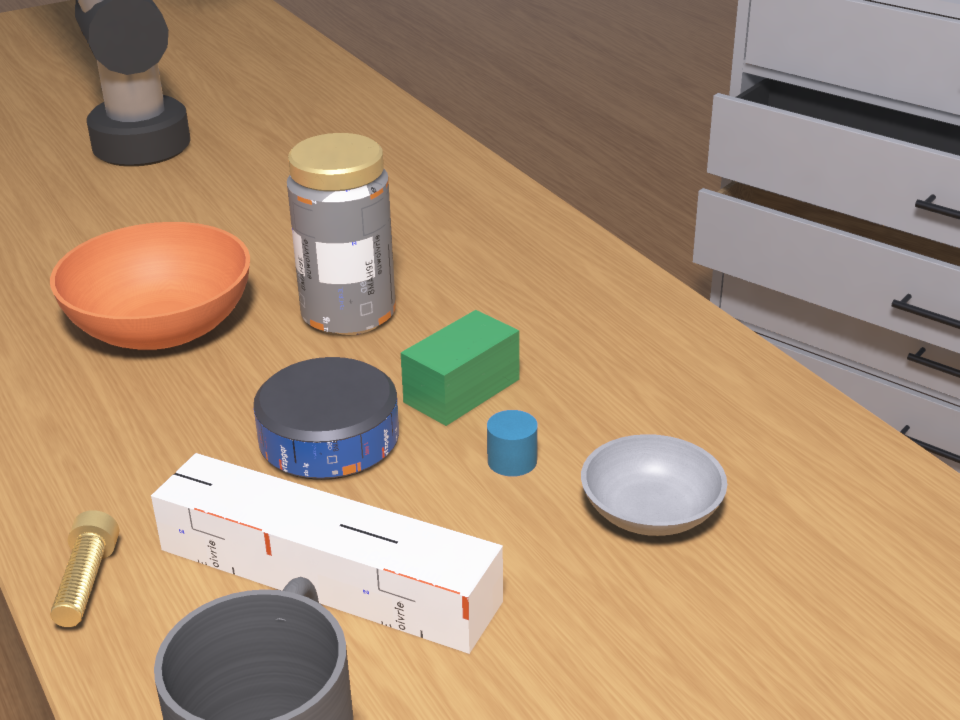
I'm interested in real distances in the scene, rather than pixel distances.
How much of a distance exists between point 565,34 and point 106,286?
3.017 metres

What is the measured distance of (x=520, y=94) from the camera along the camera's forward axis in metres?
3.408

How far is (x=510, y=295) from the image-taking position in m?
0.943

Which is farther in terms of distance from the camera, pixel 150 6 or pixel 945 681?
pixel 150 6

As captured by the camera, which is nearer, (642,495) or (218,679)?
(218,679)

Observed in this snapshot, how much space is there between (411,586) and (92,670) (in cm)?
16.2

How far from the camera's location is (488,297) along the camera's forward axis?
37.05 inches

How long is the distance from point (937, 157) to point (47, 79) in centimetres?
111.1

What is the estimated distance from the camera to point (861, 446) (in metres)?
0.790

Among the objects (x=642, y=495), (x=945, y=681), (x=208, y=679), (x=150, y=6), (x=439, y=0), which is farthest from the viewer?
(x=439, y=0)

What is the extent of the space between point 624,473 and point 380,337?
22.0cm

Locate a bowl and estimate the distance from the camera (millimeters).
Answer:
[653, 483], 758 millimeters

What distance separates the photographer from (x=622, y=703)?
0.627 metres

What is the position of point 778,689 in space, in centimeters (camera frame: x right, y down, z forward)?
(14.3, 15.7, 63.3)

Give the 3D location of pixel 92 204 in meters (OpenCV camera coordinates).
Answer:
(-0.314, -0.126, 1.073)

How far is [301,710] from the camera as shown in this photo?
19.97 inches

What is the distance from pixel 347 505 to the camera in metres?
0.690

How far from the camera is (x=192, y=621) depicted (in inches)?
21.68
